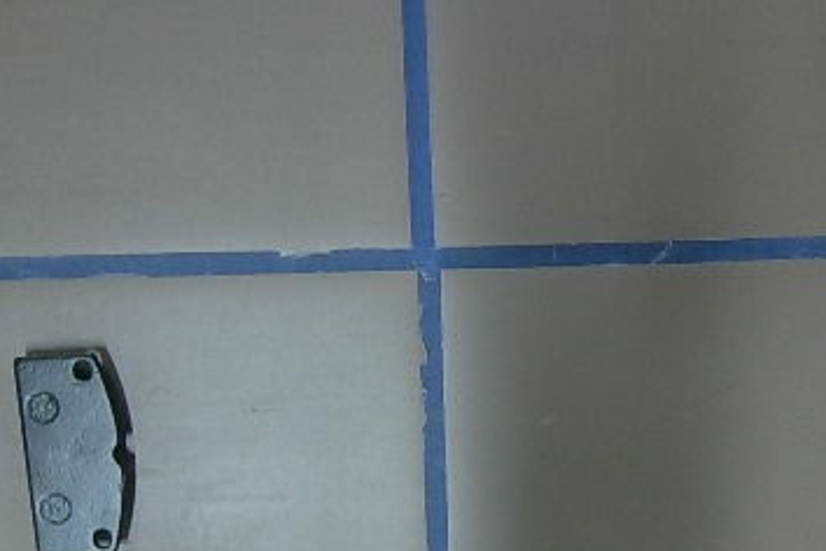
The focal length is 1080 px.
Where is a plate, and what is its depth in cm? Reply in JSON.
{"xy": [78, 454], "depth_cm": 46.9}
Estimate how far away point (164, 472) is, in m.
0.482
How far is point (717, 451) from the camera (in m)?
0.491
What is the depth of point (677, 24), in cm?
46.3
